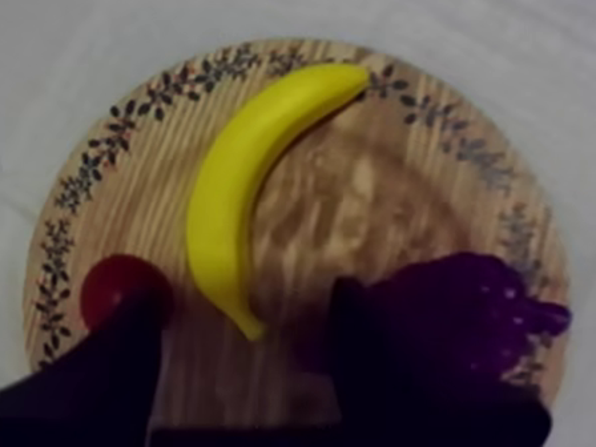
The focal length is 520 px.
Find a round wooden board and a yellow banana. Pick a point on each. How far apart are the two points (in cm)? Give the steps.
Round wooden board: at (382, 200), depth: about 28.9 cm
Yellow banana: at (248, 190), depth: about 28.3 cm
Difference in the image plane: about 7.8 cm
Depth difference = 28.9 - 28.3 = 0.6 cm
Straight-line distance = sqrt(difference in the image plane^2 + depth difference^2) = sqrt(7.8^2 + 0.6^2) = 7.8 cm
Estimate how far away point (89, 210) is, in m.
0.317
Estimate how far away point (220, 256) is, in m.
0.277
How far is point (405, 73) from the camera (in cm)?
29.6
